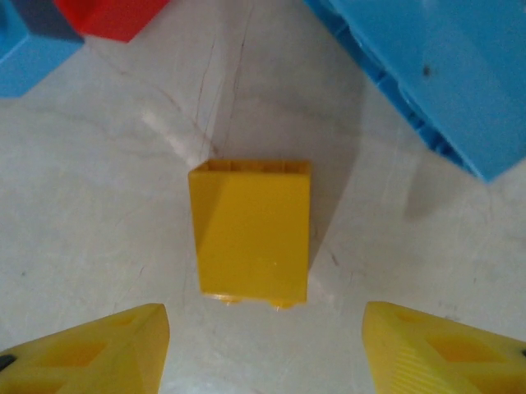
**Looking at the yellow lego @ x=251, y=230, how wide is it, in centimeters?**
3.1cm.

